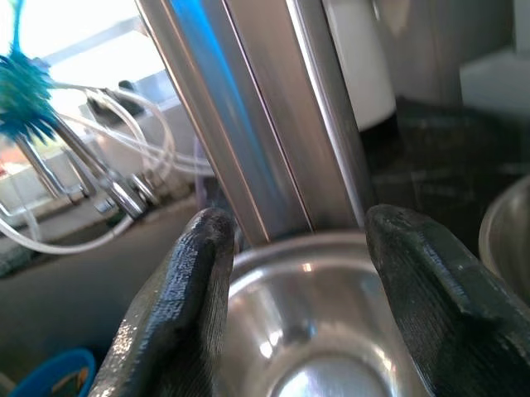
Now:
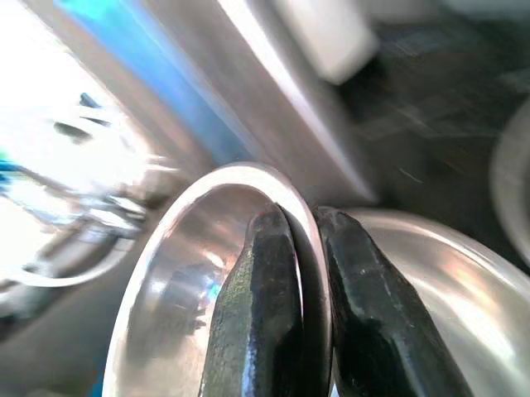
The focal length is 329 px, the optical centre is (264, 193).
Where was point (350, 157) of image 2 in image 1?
[361, 191]
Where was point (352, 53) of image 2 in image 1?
[377, 115]
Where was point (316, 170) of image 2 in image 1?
[330, 194]
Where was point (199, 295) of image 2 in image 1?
hidden
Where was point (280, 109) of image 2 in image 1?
[316, 131]
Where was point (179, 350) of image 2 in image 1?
hidden
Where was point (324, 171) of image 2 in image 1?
[336, 196]
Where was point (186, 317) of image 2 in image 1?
hidden
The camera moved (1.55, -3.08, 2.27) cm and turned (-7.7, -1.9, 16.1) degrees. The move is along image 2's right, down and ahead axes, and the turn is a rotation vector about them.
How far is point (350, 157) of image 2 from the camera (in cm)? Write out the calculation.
Same point in image 1: (361, 191)
Lens distortion: small
Without the rotation = (361, 191) rotated by (7.7, 1.9, -16.1) degrees = (364, 118)
Shift in y = 118 - 157 = -39 px
Pixels from centre = 118 - 193 = -75 px
Depth = (focal length · move down - pixels from centre · move ahead) / shift = (329 · (-3.08) - (-75) · 2.27) / (-39) = (-1013.32 - (-170.25)) / (-39) = -843.07 / (-39) = 21.6 cm
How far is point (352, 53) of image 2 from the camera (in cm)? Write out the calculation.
Same point in image 1: (377, 115)
Lens distortion: small
Without the rotation = (377, 115) rotated by (7.7, 1.9, -16.1) degrees = (361, 34)
Shift in y = 34 - 53 = -19 px
Pixels from centre = 34 - 193 = -159 px
Depth = (focal length · move down - pixels from centre · move ahead) / shift = (329 · (-3.08) - (-159) · 2.27) / (-19) = (-1013.32 - (-360.93)) / (-19) = -652.39 / (-19) = 34.3 cm
